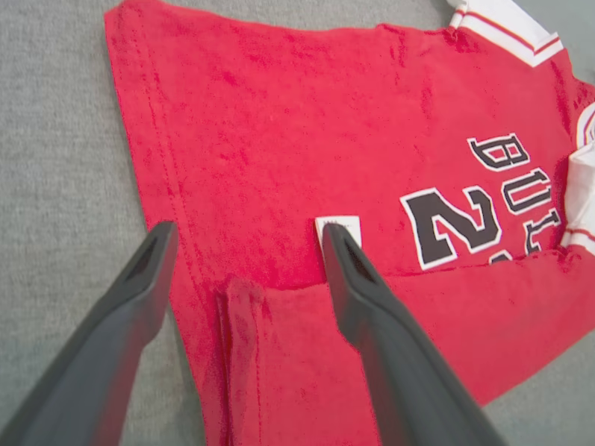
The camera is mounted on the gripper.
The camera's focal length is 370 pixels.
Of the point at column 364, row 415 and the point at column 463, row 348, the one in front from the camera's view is the point at column 364, row 415.
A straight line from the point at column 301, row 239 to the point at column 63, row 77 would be 13 cm long.
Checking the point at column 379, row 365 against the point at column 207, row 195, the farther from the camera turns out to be the point at column 207, row 195.
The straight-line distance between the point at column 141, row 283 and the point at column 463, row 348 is 20 cm.
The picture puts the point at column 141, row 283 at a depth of 8 cm.
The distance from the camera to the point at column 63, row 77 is 14 cm.
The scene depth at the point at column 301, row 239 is 18 cm.
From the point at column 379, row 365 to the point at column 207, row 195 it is 11 cm.
